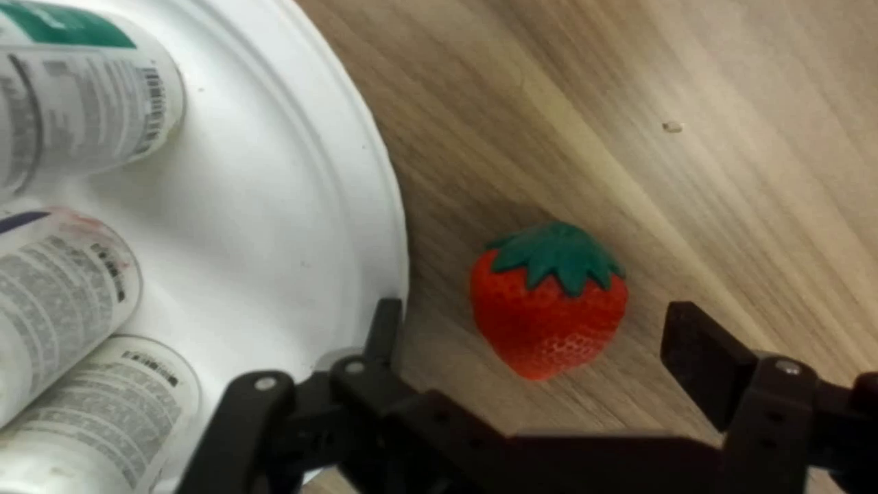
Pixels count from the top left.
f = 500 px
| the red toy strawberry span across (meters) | 0.046 |
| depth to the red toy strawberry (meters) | 0.138 |
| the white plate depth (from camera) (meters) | 0.164 |
